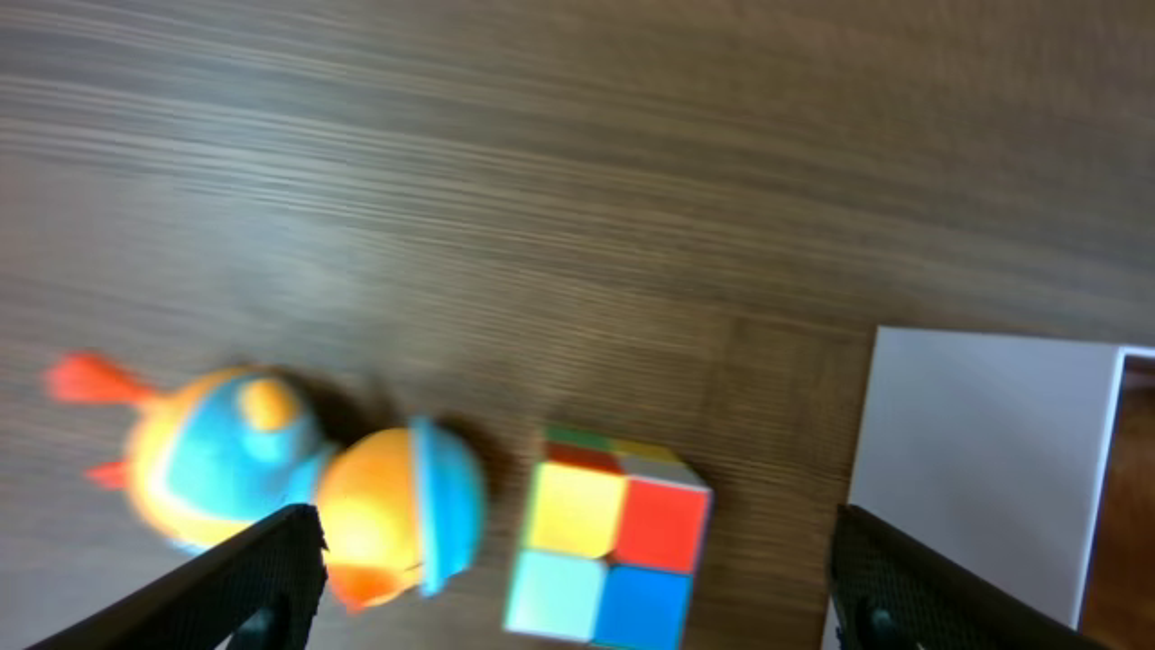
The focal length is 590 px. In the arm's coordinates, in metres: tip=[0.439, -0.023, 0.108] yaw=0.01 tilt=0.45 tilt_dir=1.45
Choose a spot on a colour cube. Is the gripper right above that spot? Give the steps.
Colour cube: at (619, 502)
Going straight down, the gripper lands at: (556, 424)
Error right in the picture ≈ 0.018 m
Error up in the picture ≈ -0.017 m
Picture right, in the arm's axes = (cos(yaw), sin(yaw)) = (cos(0.01), sin(0.01)) = (1.000, 0.010)
Picture up, in the arm's axes = (-sin(yaw), cos(yaw)) = (-0.010, 1.000)
Move = error right × picture right + error up × picture up = 0.018 × (1.000, 0.010) + (-0.017) × (-0.010, 1.000) = (0.018, -0.017) m
Goal = tip + move = (0.439, -0.023) + (0.018, -0.017) = (0.457, -0.040) m
Length of the move = √(0.018² + (-0.017)²) = 0.025 m
Lined up (within 0.02 m)? 0.025 ≥ 0.02, so no
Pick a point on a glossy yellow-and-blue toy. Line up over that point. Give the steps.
Glossy yellow-and-blue toy: at (230, 457)
Going straight down, the gripper lands at: (556, 424)
Error right in the picture ≈ -0.089 m
Error up in the picture ≈ -0.004 m
Picture right, in the arm's axes = (cos(yaw), sin(yaw)) = (cos(0.01), sin(0.01)) = (1.000, 0.010)
Picture up, in the arm's axes = (-sin(yaw), cos(yaw)) = (-0.010, 1.000)
Move = error right × picture right + error up × picture up = -0.089 × (1.000, 0.010) + (-0.004) × (-0.010, 1.000) = (-0.089, -0.005) m
Goal = tip + move = (0.439, -0.023) + (-0.089, -0.005) = (0.350, -0.028) m
Length of the move = √((-0.089)² + (-0.005)²) = 0.089 m
Lined up to begin with (within 0.02 m)? 0.089 ≥ 0.02, so no
